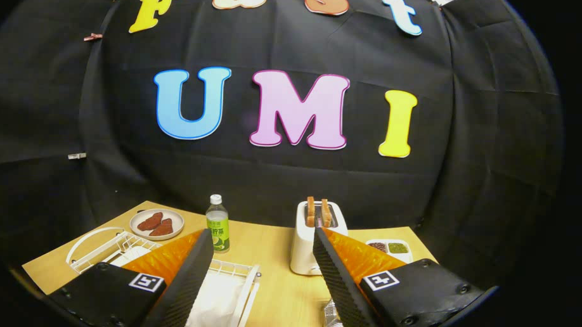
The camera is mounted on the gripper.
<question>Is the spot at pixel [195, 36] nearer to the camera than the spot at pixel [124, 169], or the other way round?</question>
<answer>spot at pixel [195, 36]</answer>
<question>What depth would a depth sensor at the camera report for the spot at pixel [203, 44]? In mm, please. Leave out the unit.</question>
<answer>630</answer>
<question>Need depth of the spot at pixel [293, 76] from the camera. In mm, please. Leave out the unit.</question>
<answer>684</answer>
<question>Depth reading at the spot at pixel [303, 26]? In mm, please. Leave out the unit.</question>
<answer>634</answer>
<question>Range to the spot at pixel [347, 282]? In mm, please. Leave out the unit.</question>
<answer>79</answer>
